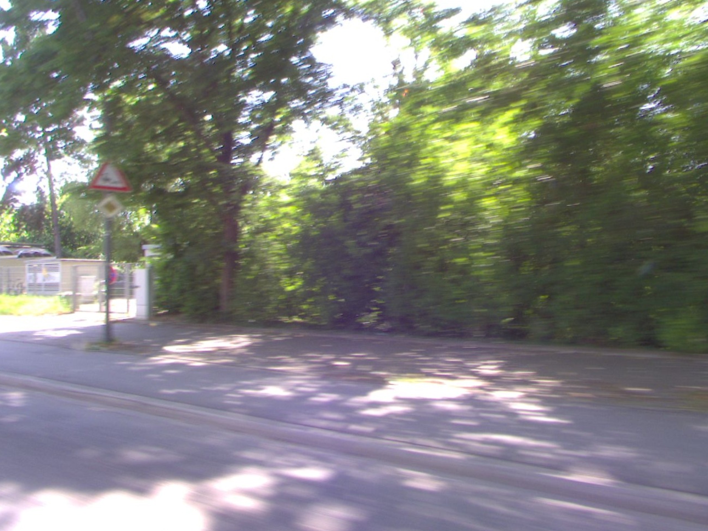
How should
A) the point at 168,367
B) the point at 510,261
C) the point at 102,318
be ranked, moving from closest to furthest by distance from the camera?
the point at 168,367 → the point at 510,261 → the point at 102,318

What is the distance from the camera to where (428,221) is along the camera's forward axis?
10498mm

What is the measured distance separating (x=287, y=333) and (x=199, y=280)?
3.43m

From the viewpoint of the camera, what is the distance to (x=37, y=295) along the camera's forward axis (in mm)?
20158

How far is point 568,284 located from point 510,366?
89.8 inches

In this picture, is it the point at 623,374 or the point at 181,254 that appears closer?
the point at 623,374

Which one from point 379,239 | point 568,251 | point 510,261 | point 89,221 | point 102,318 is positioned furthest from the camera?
point 89,221

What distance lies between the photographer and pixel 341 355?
9433mm

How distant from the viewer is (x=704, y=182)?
327 inches

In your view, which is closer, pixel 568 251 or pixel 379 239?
pixel 568 251

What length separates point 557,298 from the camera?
396 inches

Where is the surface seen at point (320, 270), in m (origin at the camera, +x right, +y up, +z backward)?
(-0.76, -0.10, -12.17)

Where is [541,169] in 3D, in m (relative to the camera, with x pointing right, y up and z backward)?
(3.44, 1.70, -9.90)

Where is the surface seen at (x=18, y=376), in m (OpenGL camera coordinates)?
(-4.79, -1.53, -7.66)

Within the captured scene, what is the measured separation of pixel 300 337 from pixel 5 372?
18.3ft

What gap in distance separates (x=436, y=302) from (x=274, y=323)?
4.62 metres

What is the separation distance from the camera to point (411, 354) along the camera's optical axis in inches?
370

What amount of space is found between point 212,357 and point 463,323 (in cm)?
494

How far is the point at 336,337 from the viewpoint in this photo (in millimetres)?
11768

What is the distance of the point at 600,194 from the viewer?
964cm

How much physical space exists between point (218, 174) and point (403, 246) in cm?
476

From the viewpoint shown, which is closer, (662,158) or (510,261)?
(662,158)

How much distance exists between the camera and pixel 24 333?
12.7 m
